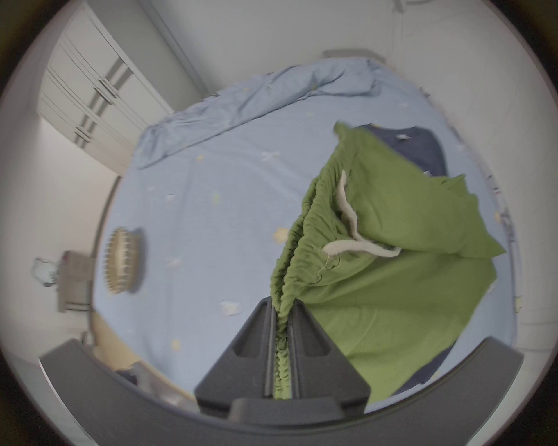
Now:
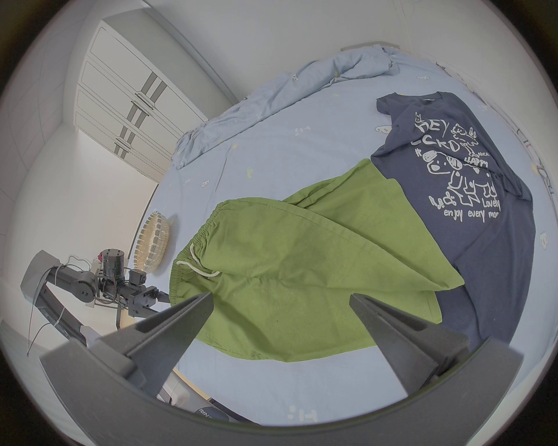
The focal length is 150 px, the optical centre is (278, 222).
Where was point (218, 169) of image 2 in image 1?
[183, 184]
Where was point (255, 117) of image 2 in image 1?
[223, 125]
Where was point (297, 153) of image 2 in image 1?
[263, 184]
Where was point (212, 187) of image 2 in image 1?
[178, 205]
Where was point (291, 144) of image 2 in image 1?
[258, 171]
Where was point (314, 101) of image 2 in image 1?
[286, 117]
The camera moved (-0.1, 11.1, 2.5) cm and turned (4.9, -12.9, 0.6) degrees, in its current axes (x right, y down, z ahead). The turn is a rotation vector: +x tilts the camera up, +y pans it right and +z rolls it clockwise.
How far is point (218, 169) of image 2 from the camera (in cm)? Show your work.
Same point in image 1: (183, 184)
Lens distortion: too large to triangulate
Depth by eye ≈ 53.8 cm
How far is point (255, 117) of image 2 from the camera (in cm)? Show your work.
Same point in image 1: (223, 125)
Lens distortion: too large to triangulate
Depth by eye ≈ 57.0 cm
